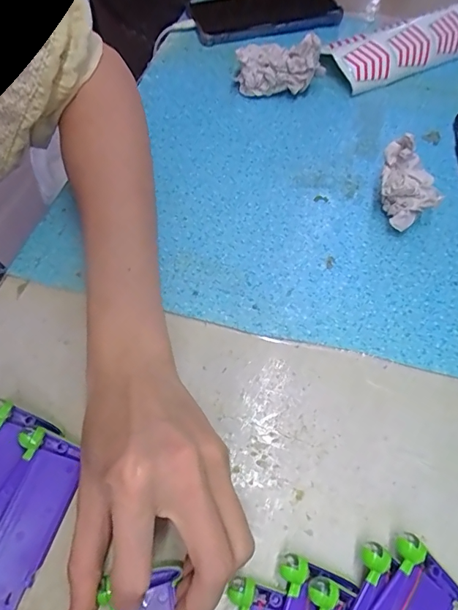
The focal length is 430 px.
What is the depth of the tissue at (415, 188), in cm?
32.7
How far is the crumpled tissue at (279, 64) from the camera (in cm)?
41.4
